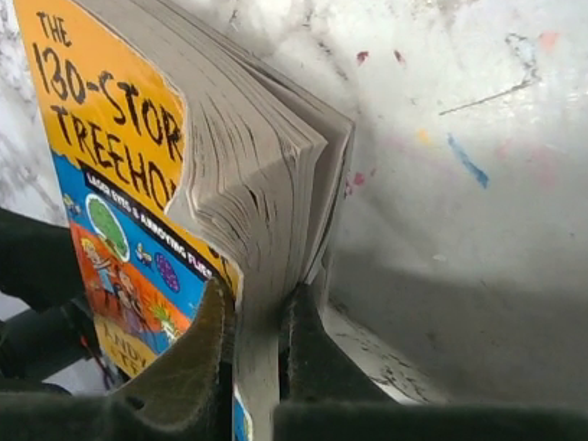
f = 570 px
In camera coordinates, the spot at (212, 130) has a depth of 11.8 cm.
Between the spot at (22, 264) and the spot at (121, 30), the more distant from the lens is the spot at (22, 264).
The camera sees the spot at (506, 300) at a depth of 10.2 cm.
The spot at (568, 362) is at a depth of 9.6 cm.
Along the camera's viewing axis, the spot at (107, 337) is 27.6 cm out.
